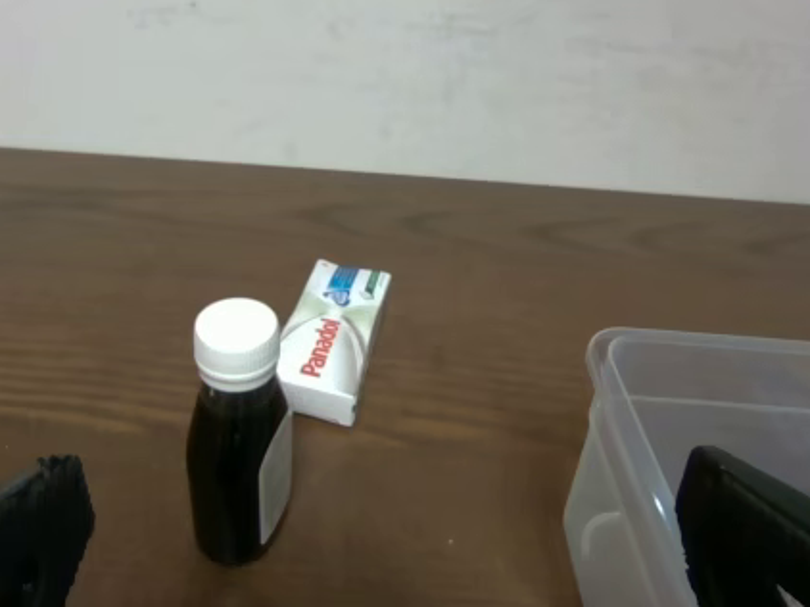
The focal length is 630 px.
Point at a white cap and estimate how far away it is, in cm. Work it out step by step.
Pixel: (238, 321)
Edge pixels: (237, 298), (237, 390)
Size in pixels = 390 - 298 = 92 px
Actual size ≈ 3.4 cm
Depth = focal length · actual size / size in pixels = 630 · 3.4 / 92 = 23.3 cm
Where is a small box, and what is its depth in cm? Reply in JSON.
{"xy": [329, 337], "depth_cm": 34.7}
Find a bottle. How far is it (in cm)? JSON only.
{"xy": [238, 444], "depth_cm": 22.4}
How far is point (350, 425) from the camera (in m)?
0.33
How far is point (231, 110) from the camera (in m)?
0.59
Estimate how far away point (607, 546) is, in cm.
22.9
